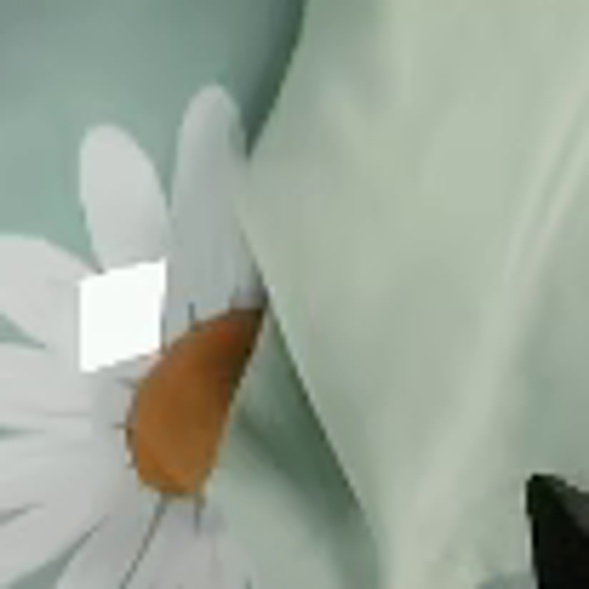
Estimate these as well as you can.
Roughly how much farther back than the surface at <105, 351> is the surface at <523, 374>, in centimetres?

6.0 cm.

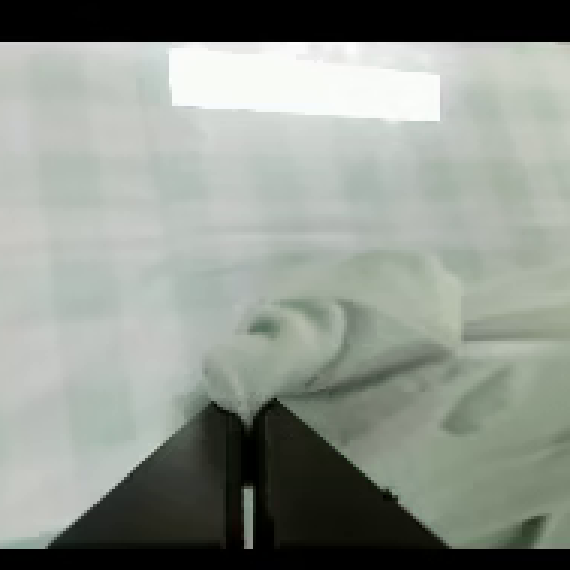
Roughly how much farther back than the surface at <116, 339> is the surface at <475, 67>, in centimetres?

24.9 cm.

